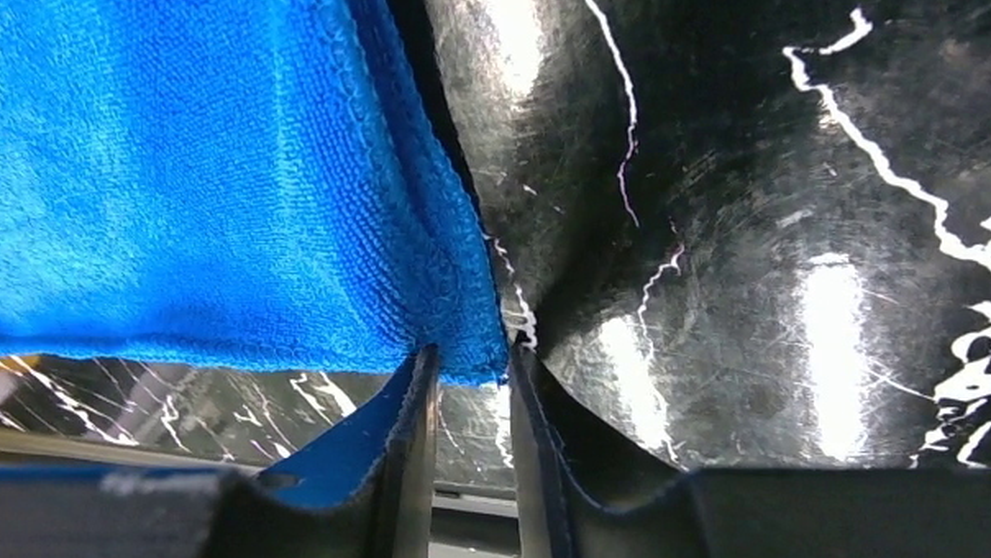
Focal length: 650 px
### Estimate how much forward motion is left before the fingertips draw level with the blue cloth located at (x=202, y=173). I need it in mm.
Approx. 22 mm

### What direction, left or right, puts the gripper in line with the blue cloth?
Left

